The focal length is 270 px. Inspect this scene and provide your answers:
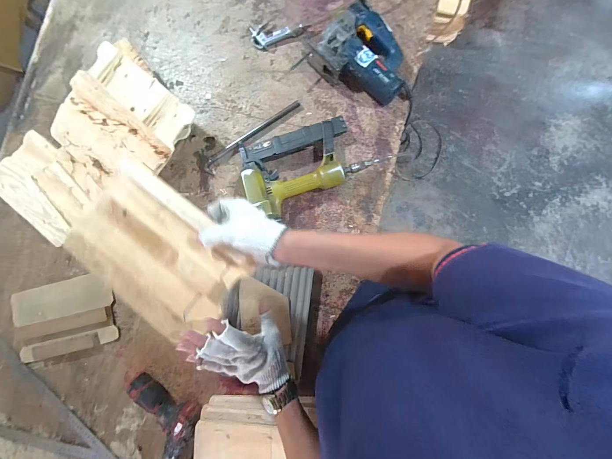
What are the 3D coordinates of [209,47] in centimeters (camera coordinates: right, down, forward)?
(-25.9, -48.7, 72.5)

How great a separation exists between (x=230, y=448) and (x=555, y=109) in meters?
1.878

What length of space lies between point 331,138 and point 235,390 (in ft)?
2.181

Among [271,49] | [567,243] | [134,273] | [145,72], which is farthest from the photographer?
[567,243]

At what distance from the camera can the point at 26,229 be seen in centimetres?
72.1

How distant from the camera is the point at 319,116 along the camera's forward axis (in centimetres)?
69.8

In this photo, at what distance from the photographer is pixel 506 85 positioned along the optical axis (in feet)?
4.351

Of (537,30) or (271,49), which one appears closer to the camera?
(271,49)

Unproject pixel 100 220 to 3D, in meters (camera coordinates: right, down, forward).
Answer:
(-0.336, -0.015, 0.443)

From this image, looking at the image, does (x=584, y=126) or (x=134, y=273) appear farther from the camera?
(x=584, y=126)

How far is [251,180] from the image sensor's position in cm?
64.1

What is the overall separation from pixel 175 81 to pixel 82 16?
314mm

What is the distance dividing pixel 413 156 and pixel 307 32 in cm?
87.7

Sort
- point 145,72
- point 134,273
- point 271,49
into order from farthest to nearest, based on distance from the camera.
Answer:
point 271,49 → point 145,72 → point 134,273

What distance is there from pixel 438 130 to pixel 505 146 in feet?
1.090

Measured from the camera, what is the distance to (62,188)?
66.2 cm

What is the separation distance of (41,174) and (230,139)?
473mm

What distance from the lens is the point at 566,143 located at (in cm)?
129.9

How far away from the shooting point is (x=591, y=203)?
124.1cm

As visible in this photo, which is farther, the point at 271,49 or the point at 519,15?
the point at 519,15

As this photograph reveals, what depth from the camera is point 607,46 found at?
1.292m

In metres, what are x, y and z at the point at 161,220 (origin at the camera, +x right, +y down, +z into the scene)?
(-0.232, -0.014, 0.435)

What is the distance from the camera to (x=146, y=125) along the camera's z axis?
61.5 cm
